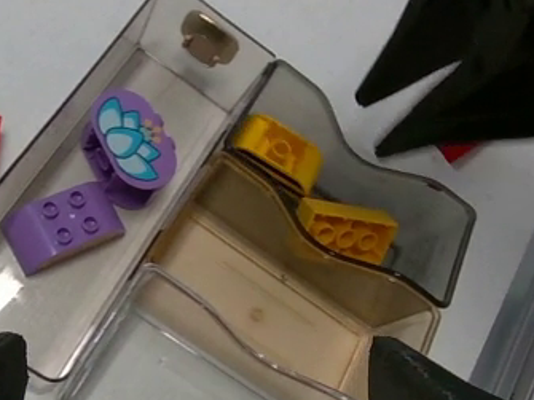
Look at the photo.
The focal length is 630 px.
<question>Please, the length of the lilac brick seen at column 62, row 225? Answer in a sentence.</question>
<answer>Lengthwise, the lilac brick seen at column 62, row 225 comes in at around 5.9 cm.</answer>
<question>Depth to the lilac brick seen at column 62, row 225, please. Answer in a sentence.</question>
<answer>From the viewpoint of this photo, the lilac brick seen at column 62, row 225 is 33.7 cm away.</answer>
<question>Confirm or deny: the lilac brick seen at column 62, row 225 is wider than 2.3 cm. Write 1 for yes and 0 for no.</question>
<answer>1</answer>
